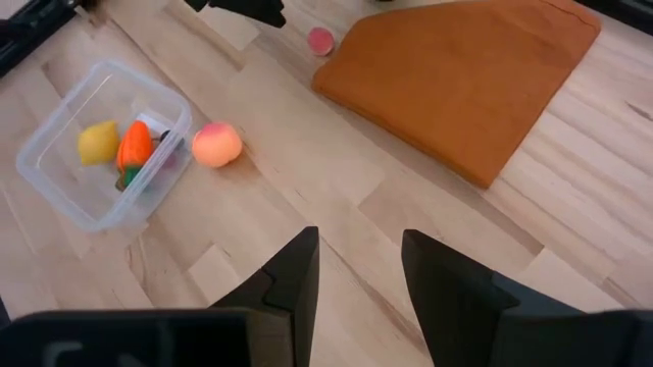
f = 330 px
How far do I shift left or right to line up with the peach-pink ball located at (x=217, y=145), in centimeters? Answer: 12.8 cm left
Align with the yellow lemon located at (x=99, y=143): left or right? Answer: left
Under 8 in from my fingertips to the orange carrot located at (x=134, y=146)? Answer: no
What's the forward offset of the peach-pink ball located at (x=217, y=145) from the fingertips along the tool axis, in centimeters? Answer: around 25.6 cm
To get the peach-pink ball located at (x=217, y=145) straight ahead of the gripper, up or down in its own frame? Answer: down
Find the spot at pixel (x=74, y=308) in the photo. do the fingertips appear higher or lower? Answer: higher
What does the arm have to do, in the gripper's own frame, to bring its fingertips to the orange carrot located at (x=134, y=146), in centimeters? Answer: 23.2 cm left / 3.4 cm down / 27.6 cm forward
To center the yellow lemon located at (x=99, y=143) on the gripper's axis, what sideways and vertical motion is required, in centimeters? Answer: 28.7 cm left / 3.5 cm down
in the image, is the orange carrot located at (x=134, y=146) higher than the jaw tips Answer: yes
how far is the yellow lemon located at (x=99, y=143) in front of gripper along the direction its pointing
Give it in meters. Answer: around 0.297 m
